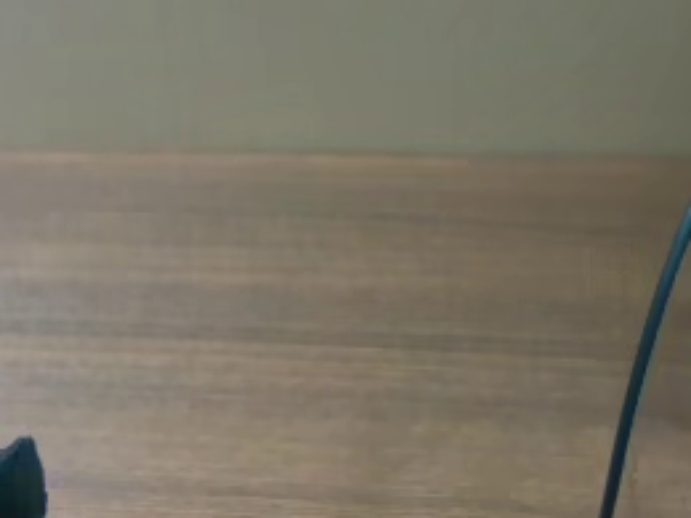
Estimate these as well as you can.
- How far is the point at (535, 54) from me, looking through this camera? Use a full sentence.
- The depth of the point at (535, 54) is 0.584 meters.
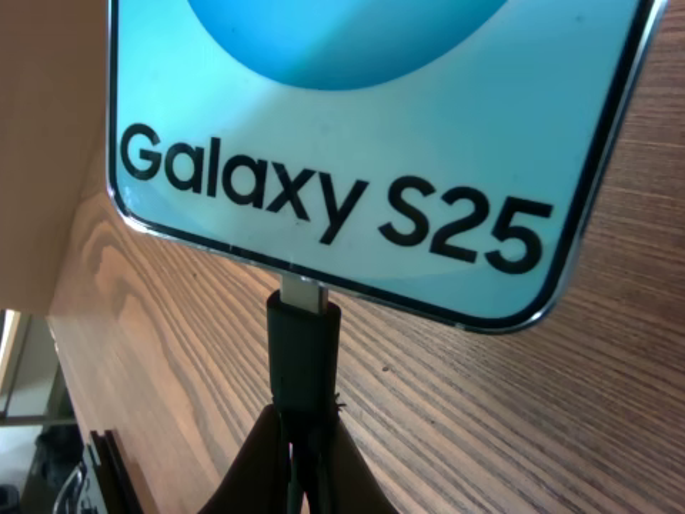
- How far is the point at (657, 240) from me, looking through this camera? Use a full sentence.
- The depth of the point at (657, 240) is 0.138 meters.
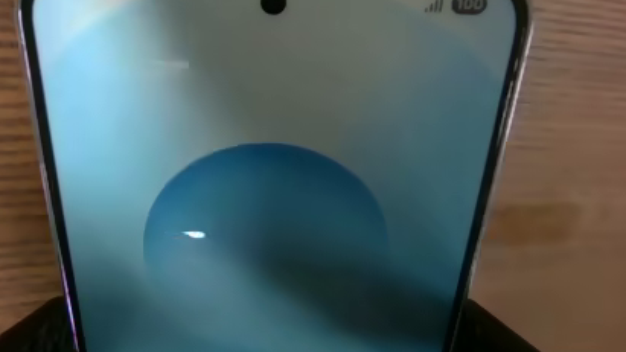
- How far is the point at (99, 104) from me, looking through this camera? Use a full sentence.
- The depth of the point at (99, 104) is 0.066 meters.
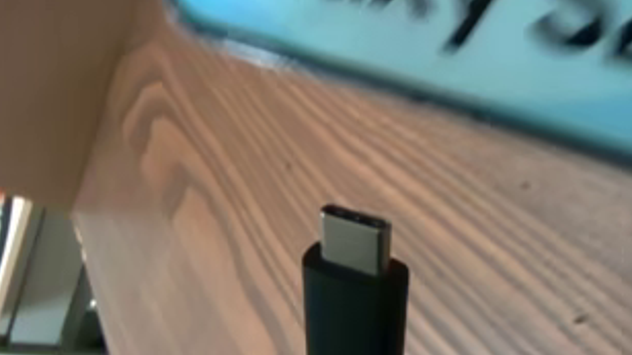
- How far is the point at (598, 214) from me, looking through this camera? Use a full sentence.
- The depth of the point at (598, 214) is 0.187 meters.
